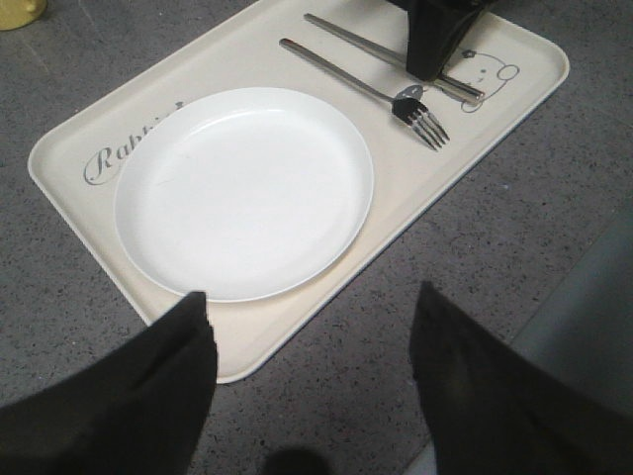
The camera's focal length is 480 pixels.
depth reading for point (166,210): 35.5 cm
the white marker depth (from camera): Not in frame
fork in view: Yes
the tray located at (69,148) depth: 39.8 cm
